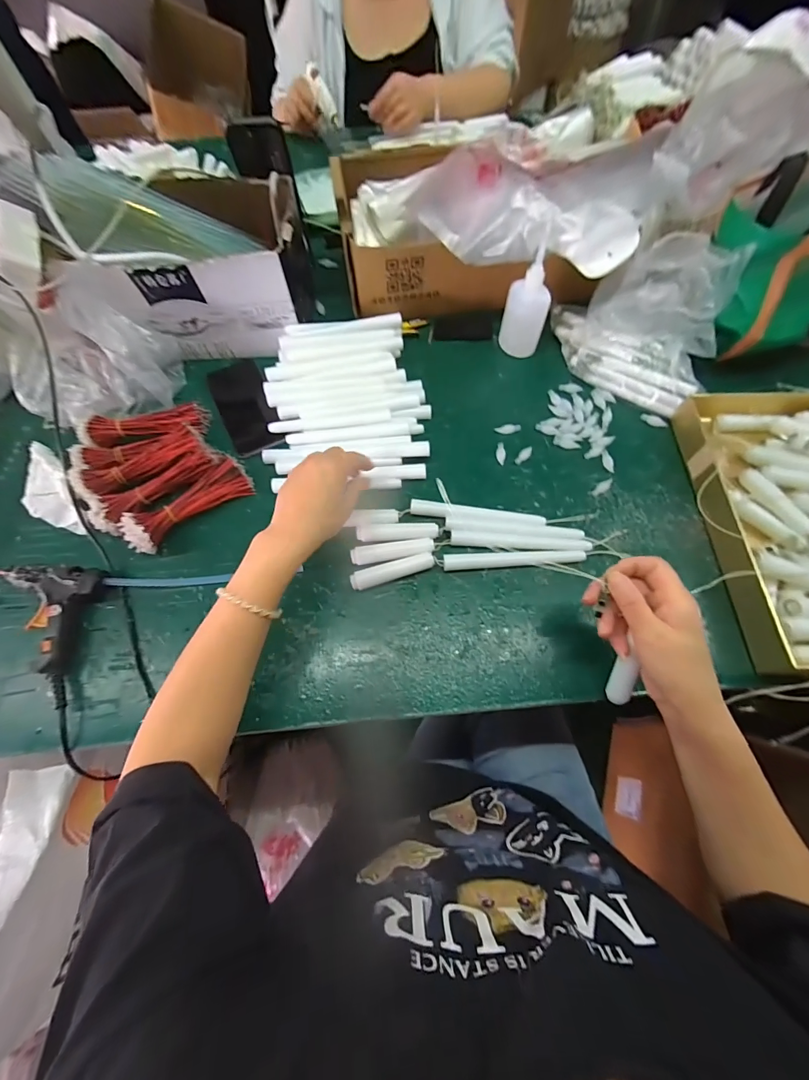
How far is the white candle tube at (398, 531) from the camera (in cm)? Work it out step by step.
Opposite edges: (356, 534), (439, 529)
True size ≈ 9.4 cm
Apparent size = √((439 − 356)² + (534 − 529)²) = 83 px
Focal length ≈ 390 px
Distance = focal length × true size / apparent size = 390 × 9.4 / 83 = 44.2 cm
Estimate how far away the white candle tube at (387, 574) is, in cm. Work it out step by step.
Opposite edges: (350, 583), (435, 560)
True size ≈ 9.4 cm
Apparent size = √((435 − 350)² + (583 − 560)²) = 88 px
Distance = focal length × true size / apparent size = 390 × 9.4 / 88 = 41.7 cm
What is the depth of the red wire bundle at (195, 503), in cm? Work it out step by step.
Opposite edges: (125, 542), (243, 469)
True size ≈ 15.8 cm
Apparent size = √((243 − 125)² + (542 − 469)²) = 139 px
Distance = focal length × true size / apparent size = 390 × 15.8 / 139 = 44.3 cm
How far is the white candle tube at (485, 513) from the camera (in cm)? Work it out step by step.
Opposite edges: (409, 507), (546, 520)
True size ≈ 15.4 cm
Apparent size = √((546 − 409)² + (520 − 507)²) = 138 px
Distance = focal length × true size / apparent size = 390 × 15.4 / 138 = 43.5 cm
